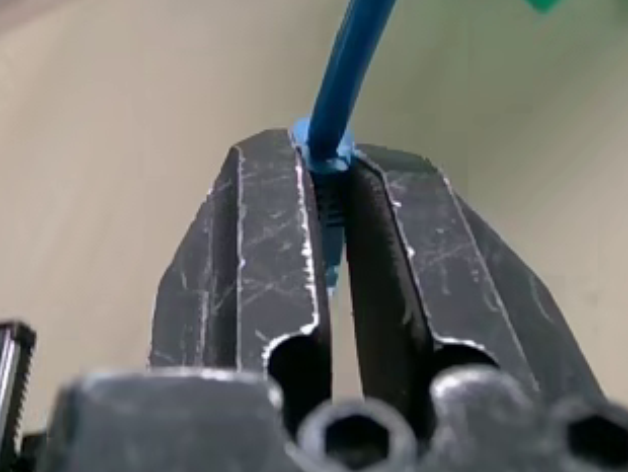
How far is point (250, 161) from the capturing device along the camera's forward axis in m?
0.083

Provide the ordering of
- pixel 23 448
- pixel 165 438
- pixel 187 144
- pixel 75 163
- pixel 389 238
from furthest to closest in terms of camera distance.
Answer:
pixel 75 163 → pixel 187 144 → pixel 23 448 → pixel 389 238 → pixel 165 438

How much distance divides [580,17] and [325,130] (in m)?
0.155

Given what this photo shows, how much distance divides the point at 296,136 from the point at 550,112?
13.7 centimetres

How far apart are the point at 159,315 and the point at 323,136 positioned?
3.2 centimetres

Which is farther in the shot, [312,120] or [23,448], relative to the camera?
[23,448]

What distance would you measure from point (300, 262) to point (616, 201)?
0.466 ft

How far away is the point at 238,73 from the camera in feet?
1.110

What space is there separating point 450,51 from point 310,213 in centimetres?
18.8

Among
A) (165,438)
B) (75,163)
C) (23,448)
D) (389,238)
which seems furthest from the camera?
(75,163)

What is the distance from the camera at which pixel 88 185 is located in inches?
16.14

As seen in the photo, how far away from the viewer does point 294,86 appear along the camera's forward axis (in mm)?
304

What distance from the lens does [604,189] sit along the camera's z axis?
195 mm

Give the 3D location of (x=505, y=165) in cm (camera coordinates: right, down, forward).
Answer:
(5.1, -2.0, 22.0)

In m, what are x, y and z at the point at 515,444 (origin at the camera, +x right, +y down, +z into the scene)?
(0.011, 0.012, 0.047)

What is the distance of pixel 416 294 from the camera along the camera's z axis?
69mm

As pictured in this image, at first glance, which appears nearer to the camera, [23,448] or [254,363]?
[254,363]

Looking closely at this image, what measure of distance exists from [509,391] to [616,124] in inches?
6.43

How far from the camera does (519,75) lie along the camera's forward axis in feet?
0.745

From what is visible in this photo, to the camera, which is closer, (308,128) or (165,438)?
(165,438)

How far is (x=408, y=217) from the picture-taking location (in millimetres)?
77

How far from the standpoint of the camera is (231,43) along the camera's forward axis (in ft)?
1.157

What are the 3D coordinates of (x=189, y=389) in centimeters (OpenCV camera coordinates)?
(-0.8, 0.9, 4.9)
